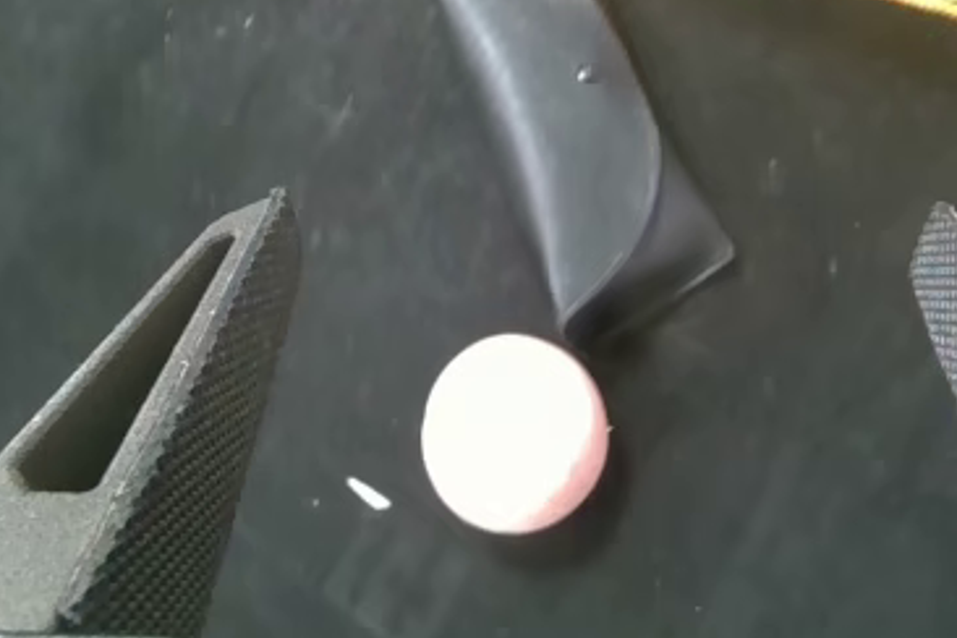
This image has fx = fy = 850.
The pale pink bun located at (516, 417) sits 11.4 inches from the camera.
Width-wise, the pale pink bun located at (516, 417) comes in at 2.5 inches.
